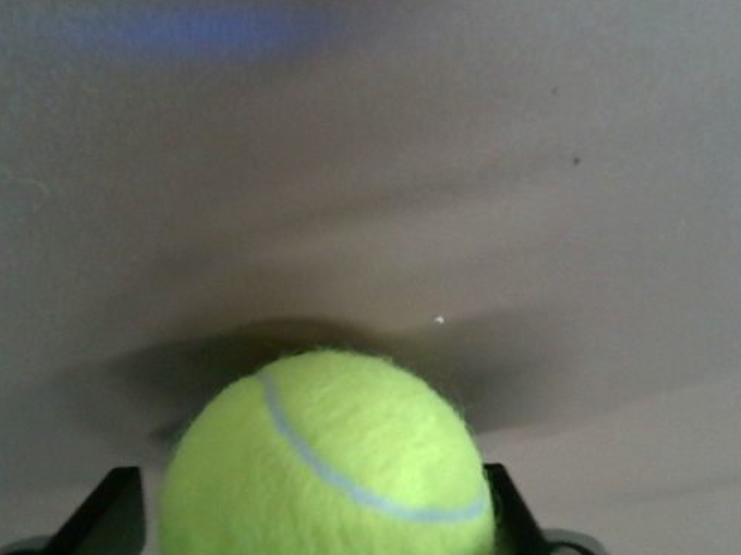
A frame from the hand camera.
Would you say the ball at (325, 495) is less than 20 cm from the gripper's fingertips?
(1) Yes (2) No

(1)

